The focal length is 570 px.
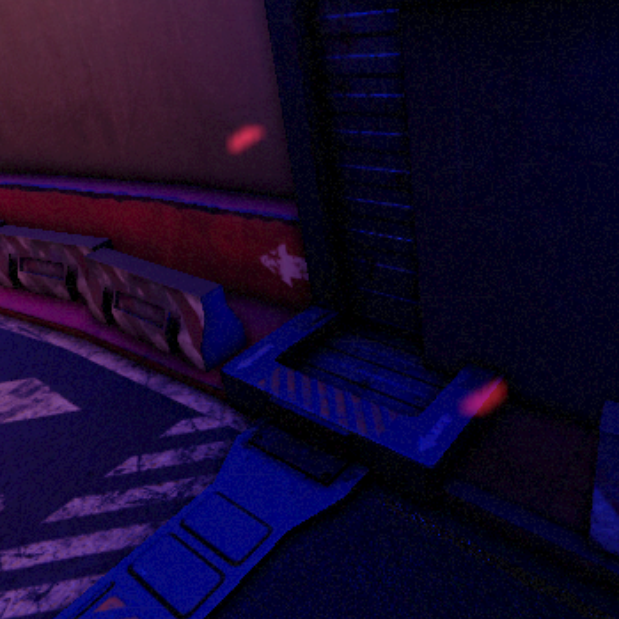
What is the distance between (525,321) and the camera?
4718 millimetres

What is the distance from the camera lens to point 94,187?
9.22m

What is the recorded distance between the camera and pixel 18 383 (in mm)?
7123

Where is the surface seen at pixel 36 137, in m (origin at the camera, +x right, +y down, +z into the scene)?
(-4.80, -3.10, 10.13)

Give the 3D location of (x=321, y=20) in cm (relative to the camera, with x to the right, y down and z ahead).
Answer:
(12, -273, 508)

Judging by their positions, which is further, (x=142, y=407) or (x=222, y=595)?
(x=142, y=407)

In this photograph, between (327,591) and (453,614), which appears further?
(327,591)

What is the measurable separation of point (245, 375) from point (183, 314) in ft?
3.96

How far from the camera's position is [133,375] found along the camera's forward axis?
272 inches

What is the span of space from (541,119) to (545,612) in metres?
3.28

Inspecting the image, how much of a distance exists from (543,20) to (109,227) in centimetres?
744

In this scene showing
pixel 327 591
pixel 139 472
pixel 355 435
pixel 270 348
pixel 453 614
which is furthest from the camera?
pixel 270 348

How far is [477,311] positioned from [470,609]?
2287mm

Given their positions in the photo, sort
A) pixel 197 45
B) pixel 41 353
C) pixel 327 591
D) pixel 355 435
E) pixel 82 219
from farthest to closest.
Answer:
pixel 82 219 > pixel 41 353 > pixel 197 45 > pixel 355 435 > pixel 327 591

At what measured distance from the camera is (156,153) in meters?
8.61

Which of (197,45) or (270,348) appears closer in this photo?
(270,348)

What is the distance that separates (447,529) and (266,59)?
5271mm

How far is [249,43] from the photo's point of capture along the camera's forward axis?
6.52 metres

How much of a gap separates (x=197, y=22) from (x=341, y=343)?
437 centimetres

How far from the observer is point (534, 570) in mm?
4007

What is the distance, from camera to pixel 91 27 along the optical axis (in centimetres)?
808

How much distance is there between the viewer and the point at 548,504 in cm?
419

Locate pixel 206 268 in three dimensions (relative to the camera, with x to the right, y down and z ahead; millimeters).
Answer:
(-1448, -627, 8234)
